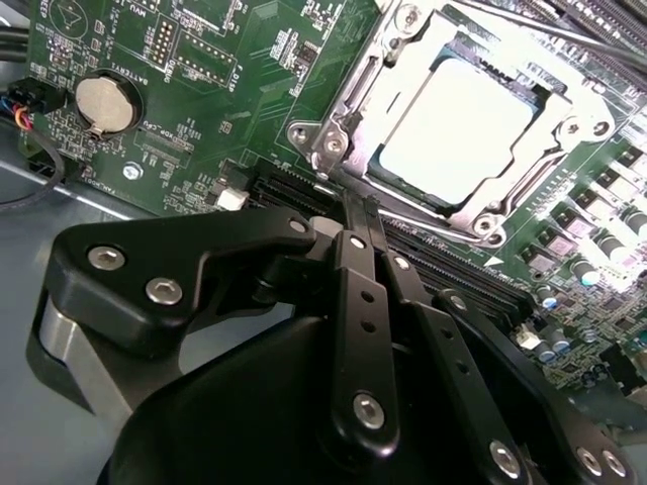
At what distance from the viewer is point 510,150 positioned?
0.471 ft

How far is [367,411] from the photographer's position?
6.3 centimetres

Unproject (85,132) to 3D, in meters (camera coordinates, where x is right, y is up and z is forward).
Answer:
(-0.091, 0.041, 0.153)

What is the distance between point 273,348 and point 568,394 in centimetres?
22.6

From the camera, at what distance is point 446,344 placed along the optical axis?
0.09 metres

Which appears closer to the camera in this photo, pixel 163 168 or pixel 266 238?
pixel 266 238

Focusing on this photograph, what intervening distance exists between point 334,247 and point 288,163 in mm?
56

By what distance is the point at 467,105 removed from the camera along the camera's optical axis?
0.438 feet

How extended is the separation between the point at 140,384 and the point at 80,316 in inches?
0.64

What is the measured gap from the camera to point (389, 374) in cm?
7.2

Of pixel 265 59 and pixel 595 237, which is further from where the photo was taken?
pixel 595 237

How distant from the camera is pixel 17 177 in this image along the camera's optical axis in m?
0.15

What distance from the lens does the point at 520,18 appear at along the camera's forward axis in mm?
124

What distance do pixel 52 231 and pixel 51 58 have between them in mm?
61

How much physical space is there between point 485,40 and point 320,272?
9.1 cm

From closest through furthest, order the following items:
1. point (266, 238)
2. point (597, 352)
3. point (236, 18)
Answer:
point (266, 238) → point (236, 18) → point (597, 352)

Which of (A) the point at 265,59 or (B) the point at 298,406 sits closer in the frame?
(B) the point at 298,406

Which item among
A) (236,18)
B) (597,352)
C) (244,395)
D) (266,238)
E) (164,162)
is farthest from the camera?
(597,352)

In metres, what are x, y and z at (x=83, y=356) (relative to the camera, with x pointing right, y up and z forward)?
(-0.041, -0.020, 0.068)

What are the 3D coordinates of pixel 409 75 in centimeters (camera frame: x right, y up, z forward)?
(2.9, 5.4, 13.0)

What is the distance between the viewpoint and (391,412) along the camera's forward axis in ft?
0.21

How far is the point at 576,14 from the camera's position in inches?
4.82

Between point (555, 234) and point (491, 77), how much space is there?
0.07m
